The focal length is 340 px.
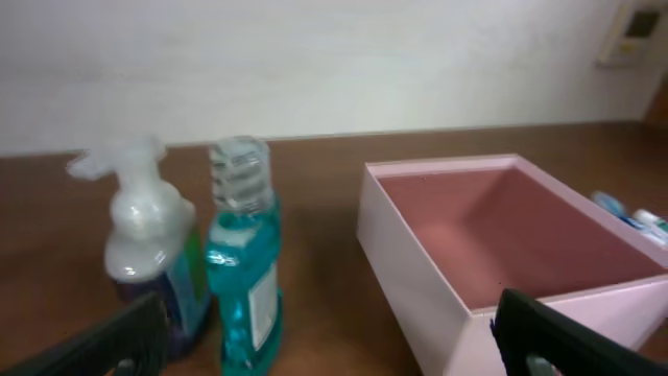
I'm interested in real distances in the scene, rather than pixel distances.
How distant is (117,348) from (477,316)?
183 millimetres

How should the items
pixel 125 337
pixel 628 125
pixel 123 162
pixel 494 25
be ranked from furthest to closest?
pixel 628 125 > pixel 494 25 > pixel 123 162 > pixel 125 337

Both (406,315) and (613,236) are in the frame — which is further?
(613,236)

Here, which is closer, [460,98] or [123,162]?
[123,162]

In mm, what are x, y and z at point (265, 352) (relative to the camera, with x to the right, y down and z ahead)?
(-48, 113, 234)

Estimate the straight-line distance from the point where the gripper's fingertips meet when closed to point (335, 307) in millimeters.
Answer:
225

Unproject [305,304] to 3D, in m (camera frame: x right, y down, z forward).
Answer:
(-0.027, 0.105, 0.309)

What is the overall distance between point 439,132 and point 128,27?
1.891 feet

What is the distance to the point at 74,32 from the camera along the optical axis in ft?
1.510

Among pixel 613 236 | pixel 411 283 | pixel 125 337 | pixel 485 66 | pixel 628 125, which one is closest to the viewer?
pixel 125 337

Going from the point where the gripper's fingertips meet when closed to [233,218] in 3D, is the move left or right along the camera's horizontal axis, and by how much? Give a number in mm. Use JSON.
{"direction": "left", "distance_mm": 54}

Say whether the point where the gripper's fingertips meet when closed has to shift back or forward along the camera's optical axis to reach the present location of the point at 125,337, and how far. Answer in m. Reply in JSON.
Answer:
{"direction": "back", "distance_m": 0.019}

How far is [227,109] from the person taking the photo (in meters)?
0.573

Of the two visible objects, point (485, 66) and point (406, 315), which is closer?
point (406, 315)

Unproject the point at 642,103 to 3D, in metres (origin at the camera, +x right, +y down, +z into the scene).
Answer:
(0.808, -0.223, 0.880)

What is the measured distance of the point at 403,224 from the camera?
27.6 centimetres

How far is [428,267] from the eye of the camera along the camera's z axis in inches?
9.36

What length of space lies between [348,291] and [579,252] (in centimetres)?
23.5

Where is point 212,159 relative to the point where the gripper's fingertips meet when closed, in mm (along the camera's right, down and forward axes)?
(-61, -49, 77)

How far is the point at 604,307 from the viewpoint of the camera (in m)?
0.245

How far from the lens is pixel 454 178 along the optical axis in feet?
1.287

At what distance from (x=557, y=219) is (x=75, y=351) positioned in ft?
1.333

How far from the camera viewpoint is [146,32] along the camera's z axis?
0.484 m

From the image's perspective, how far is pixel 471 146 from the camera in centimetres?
65.7

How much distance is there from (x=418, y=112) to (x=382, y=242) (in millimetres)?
437

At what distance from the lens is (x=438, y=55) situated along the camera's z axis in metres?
0.637

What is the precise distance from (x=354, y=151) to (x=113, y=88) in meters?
0.392
